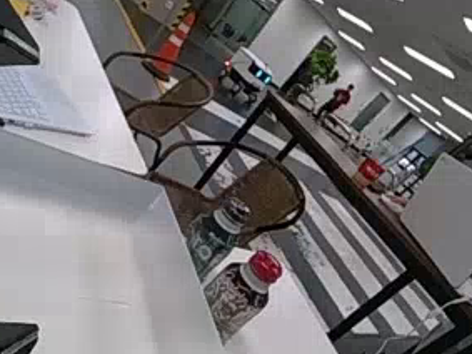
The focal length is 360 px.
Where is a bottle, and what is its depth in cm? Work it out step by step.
Position in the image: (237, 291)
Opposite edges: (224, 271), (259, 311)
Span in pixels = √((259 - 224)² + (311 - 271)²) = 53 px
Physical span ≈ 6.0 cm
Distance from the camera = focal length × physical span / span in pixels = 360 × 6.0 / 53 = 40.8 cm
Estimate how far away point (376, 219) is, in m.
1.107
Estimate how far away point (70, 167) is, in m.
0.425
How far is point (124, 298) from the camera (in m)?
0.404
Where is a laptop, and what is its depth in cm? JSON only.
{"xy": [15, 97], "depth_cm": 76.3}
